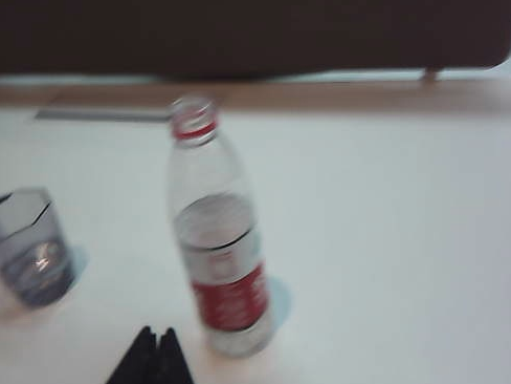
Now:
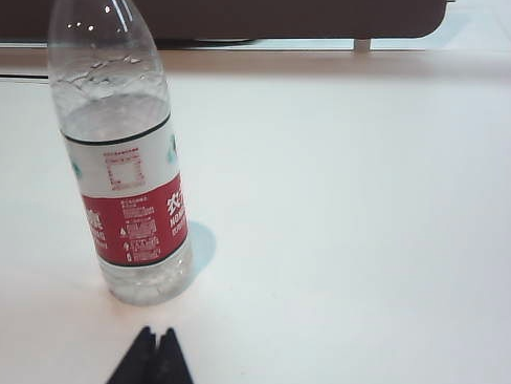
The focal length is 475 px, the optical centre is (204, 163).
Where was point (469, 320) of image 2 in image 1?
[509, 383]
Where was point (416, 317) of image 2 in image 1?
[464, 379]
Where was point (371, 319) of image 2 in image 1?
[425, 379]
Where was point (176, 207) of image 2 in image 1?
[259, 285]
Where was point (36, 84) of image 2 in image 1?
[128, 127]
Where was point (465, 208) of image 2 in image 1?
out of view
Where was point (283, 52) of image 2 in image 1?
[351, 86]
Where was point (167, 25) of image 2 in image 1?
[240, 64]
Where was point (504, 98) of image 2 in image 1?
out of view
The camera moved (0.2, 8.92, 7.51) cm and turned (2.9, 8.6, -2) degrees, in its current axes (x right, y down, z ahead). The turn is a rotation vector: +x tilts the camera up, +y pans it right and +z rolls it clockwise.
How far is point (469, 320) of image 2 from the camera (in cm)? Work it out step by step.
Match in image 1: (509, 383)
Lens distortion: small
Corrected for the turn = (509, 383) rotated by (-2.9, -8.6, 2) degrees = (415, 403)
Shift in y = 403 - 320 = 83 px
Pixels from centre = 403 - 163 = 240 px
Depth = (focal length · move down - pixels from centre · move ahead) / shift = (475 · 8.92 - 240 · 7.51) / 83 = (4237 - 1802.4) / 83 = 2434.6 / 83 = 29.3 cm
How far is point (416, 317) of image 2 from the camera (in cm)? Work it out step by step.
Match in image 1: (464, 379)
Lens distortion: small
Corrected for the turn = (464, 379) rotated by (-2.9, -8.6, 2) degrees = (375, 401)
Shift in y = 401 - 317 = 84 px
Pixels from centre = 401 - 163 = 238 px
Depth = (focal length · move down - pixels from centre · move ahead) / shift = (475 · 8.92 - 238 · 7.51) / 84 = (4237 - 1787.38) / 84 = 2449.62 / 84 = 29.2 cm
